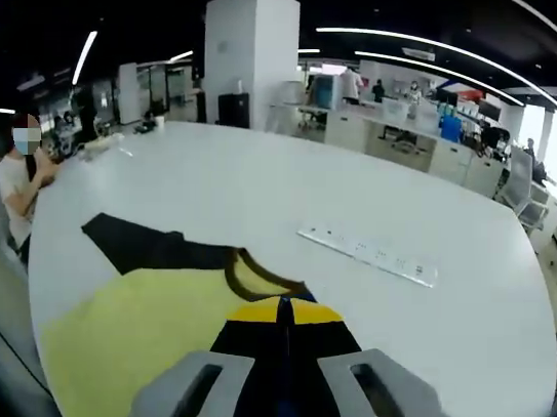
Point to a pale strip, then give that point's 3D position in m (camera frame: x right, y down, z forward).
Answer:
(367,255), at (0.166, 0.089, 0.375)

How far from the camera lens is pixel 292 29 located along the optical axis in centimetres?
241.9

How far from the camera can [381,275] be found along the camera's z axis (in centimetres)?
33.4

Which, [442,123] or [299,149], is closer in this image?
[299,149]

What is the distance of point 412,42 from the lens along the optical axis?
10.705 ft

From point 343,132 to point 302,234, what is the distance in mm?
1998

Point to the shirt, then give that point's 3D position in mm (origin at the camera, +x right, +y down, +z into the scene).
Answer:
(136, 332), at (-204, 178, 224)

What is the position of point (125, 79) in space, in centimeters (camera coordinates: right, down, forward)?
(-421.0, -347.6, 402.4)

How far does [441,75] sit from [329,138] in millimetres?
5059

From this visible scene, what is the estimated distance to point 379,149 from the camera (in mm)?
3515

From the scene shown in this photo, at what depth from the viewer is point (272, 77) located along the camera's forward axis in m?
2.597

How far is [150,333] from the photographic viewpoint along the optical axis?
22.8cm

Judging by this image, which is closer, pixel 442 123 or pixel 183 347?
pixel 183 347

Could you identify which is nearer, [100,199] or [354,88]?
[100,199]

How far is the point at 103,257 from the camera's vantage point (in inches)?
13.30

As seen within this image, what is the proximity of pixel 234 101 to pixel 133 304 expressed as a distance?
8.606 feet

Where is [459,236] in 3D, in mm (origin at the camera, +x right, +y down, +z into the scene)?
(453, 73, 404)

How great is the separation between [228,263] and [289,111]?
323.2 cm

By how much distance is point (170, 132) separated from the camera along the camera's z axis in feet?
3.903
